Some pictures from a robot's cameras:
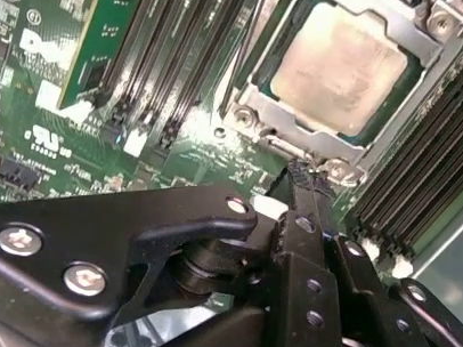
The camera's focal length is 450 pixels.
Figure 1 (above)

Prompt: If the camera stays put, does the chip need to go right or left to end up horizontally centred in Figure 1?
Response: Left

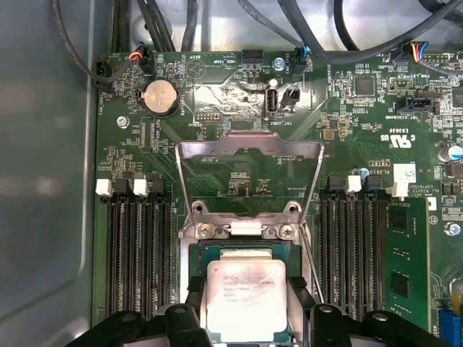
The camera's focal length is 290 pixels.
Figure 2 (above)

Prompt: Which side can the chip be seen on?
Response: Right

